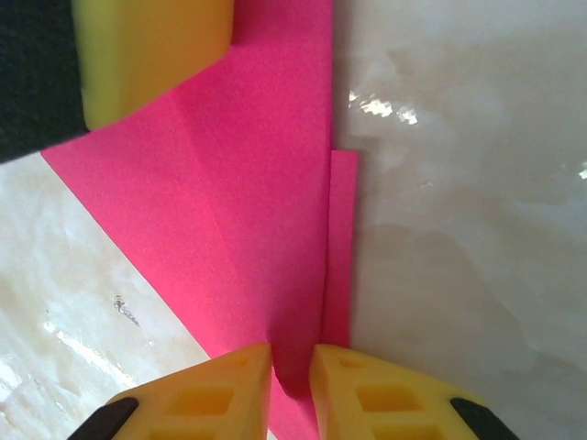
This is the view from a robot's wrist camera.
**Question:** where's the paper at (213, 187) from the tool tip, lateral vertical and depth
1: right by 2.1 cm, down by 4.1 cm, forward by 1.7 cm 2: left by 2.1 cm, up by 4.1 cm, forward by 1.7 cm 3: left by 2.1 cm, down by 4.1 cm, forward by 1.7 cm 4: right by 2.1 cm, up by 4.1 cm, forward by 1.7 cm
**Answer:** 2: left by 2.1 cm, up by 4.1 cm, forward by 1.7 cm

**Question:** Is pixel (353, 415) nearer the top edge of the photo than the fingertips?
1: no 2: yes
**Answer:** 1: no

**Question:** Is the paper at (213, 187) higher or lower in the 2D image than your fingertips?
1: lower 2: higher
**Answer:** 2: higher

